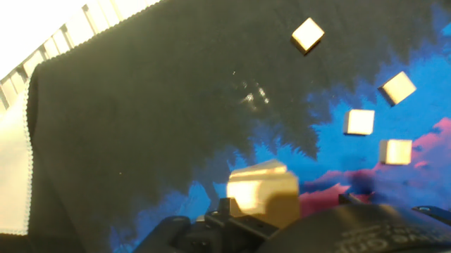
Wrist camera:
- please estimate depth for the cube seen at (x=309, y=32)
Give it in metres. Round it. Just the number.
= 0.43
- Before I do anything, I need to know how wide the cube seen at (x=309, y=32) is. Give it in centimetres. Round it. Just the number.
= 3
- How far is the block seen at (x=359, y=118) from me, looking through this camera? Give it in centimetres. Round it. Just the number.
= 43
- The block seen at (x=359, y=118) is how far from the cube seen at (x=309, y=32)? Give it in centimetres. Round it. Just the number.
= 13
